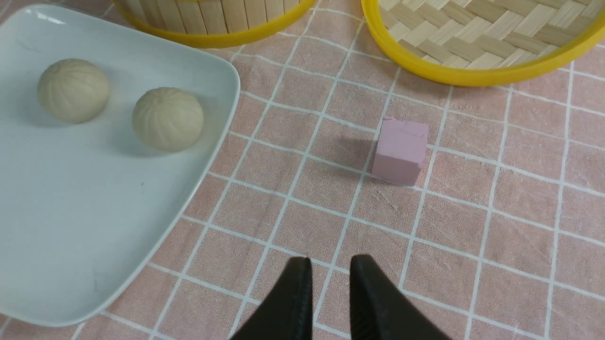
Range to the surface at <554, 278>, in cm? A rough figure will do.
29

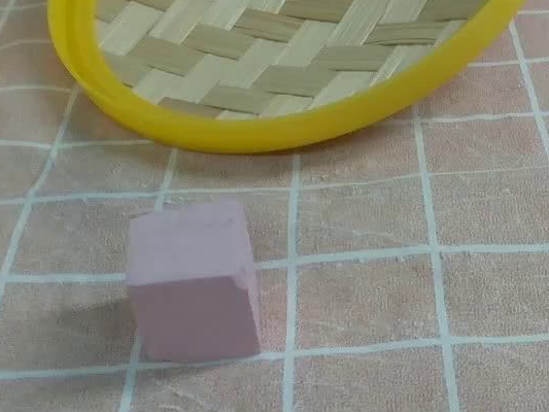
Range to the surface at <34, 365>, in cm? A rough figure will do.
29

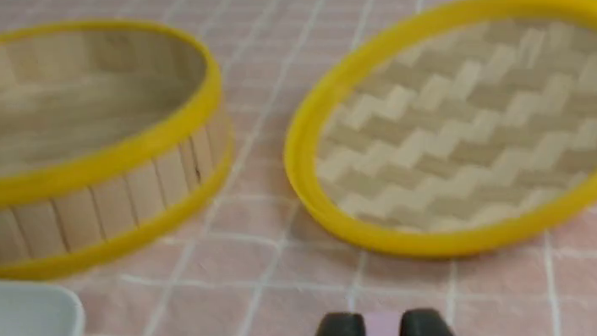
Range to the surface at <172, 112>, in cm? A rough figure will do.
53

